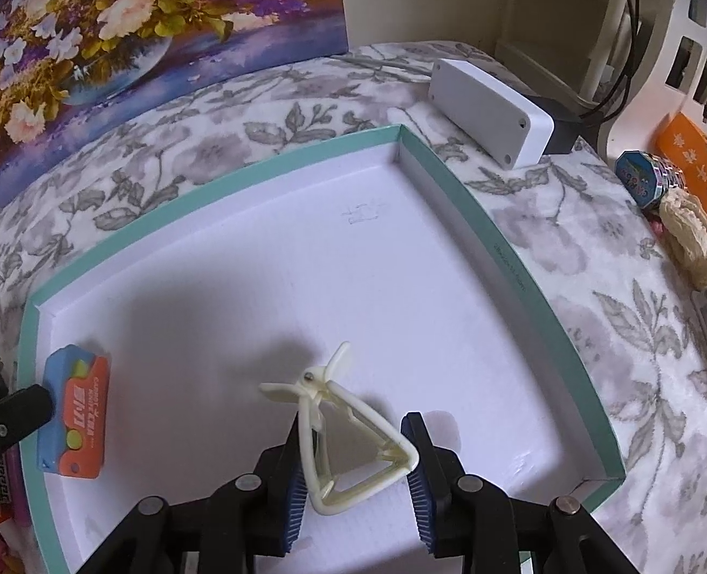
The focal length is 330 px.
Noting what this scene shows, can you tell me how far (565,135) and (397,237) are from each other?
0.595ft

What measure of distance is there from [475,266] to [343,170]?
0.335 ft

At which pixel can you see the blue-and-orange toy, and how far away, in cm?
(76, 412), 12.0 cm

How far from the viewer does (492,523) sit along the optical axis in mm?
54

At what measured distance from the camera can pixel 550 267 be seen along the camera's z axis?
0.172 m

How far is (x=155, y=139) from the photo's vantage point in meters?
0.268

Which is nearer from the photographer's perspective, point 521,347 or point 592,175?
point 521,347

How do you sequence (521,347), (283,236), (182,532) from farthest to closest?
(283,236)
(521,347)
(182,532)

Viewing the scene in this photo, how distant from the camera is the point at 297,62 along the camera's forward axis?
0.328 meters

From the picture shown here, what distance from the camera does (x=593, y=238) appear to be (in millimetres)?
184

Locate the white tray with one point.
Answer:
(484, 234)

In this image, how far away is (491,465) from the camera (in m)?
0.121

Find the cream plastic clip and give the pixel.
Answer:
(349, 434)

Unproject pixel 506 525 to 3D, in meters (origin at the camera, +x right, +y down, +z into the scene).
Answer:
(0.034, 0.051, 0.053)

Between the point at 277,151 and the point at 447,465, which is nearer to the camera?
the point at 447,465

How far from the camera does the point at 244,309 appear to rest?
16.4cm

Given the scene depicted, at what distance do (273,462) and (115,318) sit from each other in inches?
6.12

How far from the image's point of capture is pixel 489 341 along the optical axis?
0.150 meters

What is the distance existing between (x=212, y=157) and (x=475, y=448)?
0.267m

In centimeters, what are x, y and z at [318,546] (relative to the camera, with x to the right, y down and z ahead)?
(-1.5, 10.8, 10.7)
